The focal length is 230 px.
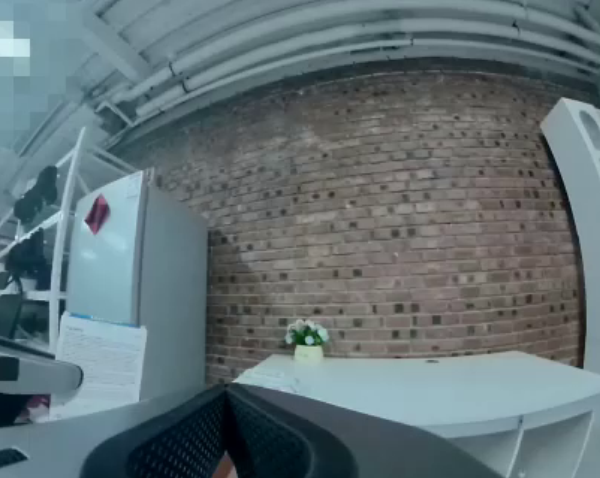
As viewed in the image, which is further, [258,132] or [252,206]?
[258,132]

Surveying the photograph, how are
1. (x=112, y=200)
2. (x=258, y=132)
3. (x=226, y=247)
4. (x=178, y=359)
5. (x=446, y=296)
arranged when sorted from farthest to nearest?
1. (x=258, y=132)
2. (x=226, y=247)
3. (x=446, y=296)
4. (x=178, y=359)
5. (x=112, y=200)

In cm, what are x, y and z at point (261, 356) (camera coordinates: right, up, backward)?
(-17.4, -58.9, -102.9)

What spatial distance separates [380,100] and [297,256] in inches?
40.33

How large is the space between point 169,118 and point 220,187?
2.984 feet

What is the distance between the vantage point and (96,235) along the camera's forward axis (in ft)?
2.20

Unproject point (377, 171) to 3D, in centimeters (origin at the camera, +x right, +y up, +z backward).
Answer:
(39.9, 34.4, -117.0)

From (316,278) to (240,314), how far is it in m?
0.43

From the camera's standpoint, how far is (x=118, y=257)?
2.051 feet

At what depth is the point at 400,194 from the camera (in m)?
1.12

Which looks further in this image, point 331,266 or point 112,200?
point 331,266

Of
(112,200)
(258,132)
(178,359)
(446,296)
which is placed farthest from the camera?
(258,132)

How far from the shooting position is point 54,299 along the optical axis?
595mm

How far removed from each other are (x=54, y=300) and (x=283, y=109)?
163.5 centimetres

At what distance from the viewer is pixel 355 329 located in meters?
1.01

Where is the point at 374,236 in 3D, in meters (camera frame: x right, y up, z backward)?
(0.353, 0.014, -1.096)

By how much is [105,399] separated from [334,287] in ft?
3.29

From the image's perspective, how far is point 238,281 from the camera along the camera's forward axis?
1143mm

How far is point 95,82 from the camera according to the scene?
1.20m

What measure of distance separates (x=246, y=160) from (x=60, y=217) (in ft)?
3.46

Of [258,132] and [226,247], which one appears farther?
[258,132]

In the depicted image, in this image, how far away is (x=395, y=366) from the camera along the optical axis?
829 mm

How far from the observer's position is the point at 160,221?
2.609 feet
